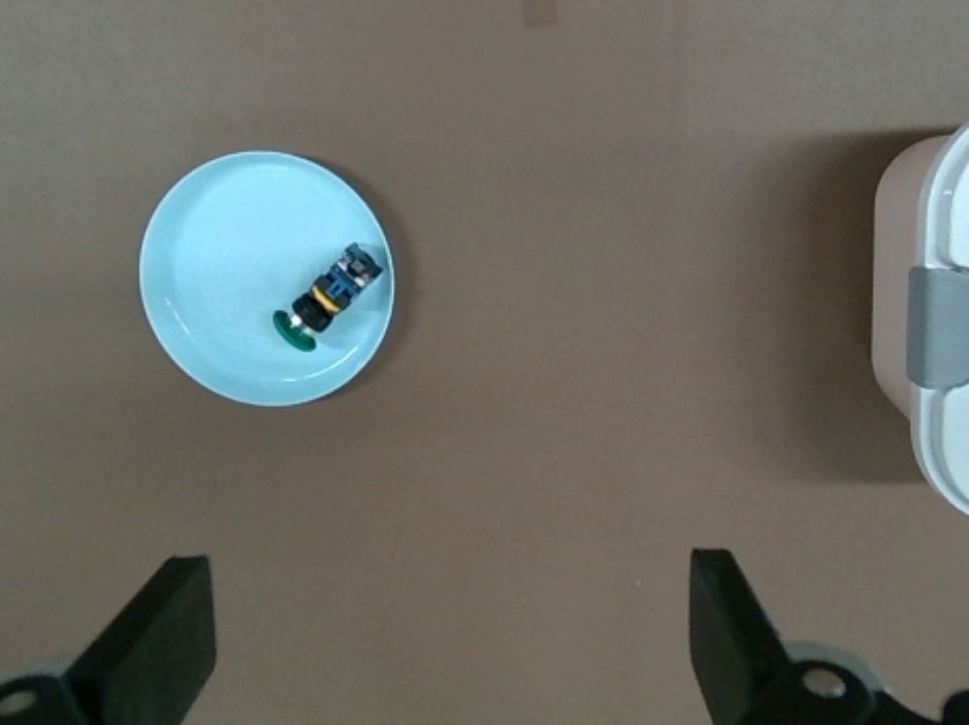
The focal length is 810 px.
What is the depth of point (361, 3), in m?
0.56
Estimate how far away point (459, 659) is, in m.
0.63
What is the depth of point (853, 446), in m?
0.59
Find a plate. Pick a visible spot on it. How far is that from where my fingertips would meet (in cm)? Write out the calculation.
Where the fingertips would meet: at (456, 566), depth ≈ 16.4 cm
Plate: at (219, 303), depth ≈ 59.4 cm
Forward = object depth - fingertip depth = 59.4 - 16.4 = 43.0 cm
Right of the fingertips ≈ -20.2 cm
Down from the fingertips ≈ -3.2 cm
Straight-line distance = √(forward² + right² + down²) = √(43.0² + (-20.2)² + (-3.2)²) = 47.6 cm
